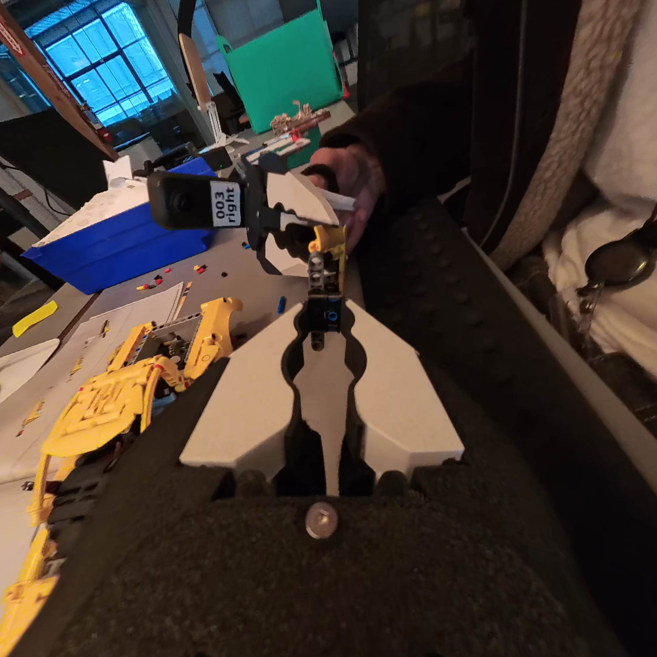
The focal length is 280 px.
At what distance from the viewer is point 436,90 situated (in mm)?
270

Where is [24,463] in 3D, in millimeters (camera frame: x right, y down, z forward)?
(-264, 117, 239)

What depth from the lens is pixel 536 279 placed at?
0.740 feet

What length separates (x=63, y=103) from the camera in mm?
3017

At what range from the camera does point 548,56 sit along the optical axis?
0.14 metres

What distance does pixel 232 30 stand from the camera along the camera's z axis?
4.95m

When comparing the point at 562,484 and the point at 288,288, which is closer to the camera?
the point at 562,484

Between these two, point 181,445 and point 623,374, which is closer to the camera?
point 181,445

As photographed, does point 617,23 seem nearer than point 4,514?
Yes

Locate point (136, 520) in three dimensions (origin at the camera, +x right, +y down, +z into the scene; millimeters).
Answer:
(-37, 37, 53)

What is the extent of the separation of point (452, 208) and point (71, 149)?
159.7 centimetres

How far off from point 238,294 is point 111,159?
1.53 metres

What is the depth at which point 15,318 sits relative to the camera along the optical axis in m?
2.50

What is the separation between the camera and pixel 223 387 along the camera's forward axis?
3.24 inches

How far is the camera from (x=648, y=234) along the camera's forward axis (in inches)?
5.93

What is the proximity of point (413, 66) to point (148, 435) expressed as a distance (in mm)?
1262

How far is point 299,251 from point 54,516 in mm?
222
